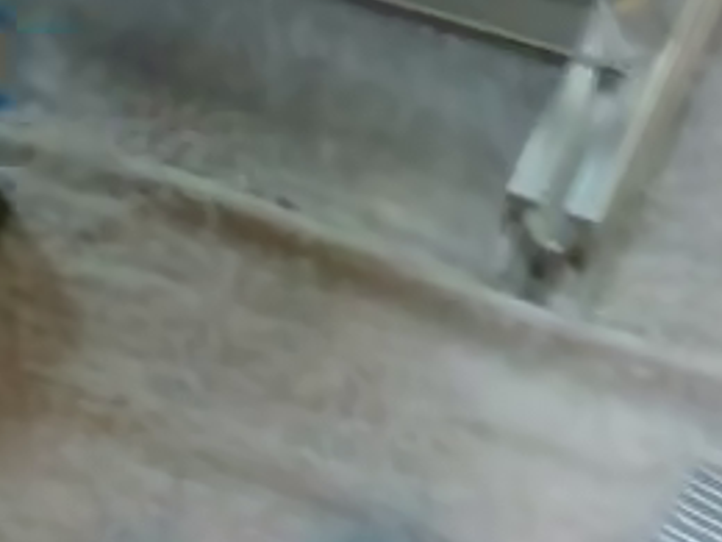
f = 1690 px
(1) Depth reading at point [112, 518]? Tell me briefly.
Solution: The camera is 44.7 cm from point [112, 518].
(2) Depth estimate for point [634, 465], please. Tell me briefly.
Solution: That's 41.7 cm.
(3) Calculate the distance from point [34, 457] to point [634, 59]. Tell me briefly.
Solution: roughly 19.1 cm
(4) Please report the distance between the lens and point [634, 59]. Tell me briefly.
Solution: 42.5 cm, roughly.
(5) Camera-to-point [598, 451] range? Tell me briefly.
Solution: Approximately 42.0 cm.
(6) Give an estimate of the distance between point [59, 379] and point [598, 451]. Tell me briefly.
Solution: They're about 14.9 cm apart.
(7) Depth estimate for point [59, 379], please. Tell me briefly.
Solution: Close to 46.5 cm.
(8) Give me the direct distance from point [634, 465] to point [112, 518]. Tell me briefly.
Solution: Roughly 13.6 cm in a straight line.
